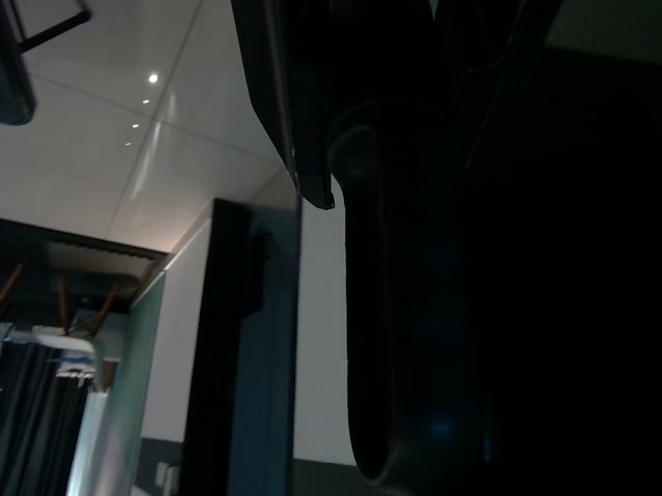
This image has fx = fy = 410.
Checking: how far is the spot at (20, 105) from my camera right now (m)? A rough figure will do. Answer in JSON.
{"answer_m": 0.74}
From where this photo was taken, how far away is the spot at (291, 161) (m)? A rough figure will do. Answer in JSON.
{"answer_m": 0.07}
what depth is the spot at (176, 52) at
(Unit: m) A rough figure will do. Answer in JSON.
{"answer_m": 1.02}
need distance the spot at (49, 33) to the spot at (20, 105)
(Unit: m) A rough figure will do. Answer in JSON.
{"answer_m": 0.23}
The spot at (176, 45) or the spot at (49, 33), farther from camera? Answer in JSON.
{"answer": "spot at (176, 45)"}
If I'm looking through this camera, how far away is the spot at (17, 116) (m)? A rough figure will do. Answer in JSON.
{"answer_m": 0.76}
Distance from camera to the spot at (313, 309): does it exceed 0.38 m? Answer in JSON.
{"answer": true}
